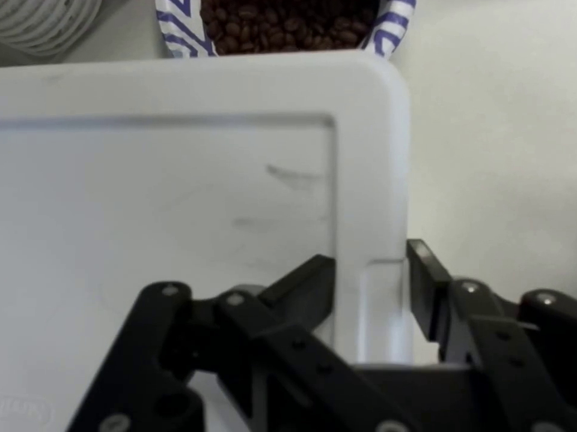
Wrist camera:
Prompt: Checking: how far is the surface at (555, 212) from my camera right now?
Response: Seen from the camera, the surface at (555, 212) lies at a depth of 25.2cm.

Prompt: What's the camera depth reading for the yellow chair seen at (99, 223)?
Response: I can't spot any yellow chair.

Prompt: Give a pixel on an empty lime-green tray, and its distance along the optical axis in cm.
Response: This image doesn't seem to have an empty lime-green tray in it.

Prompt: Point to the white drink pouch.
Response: I can't see the white drink pouch here.

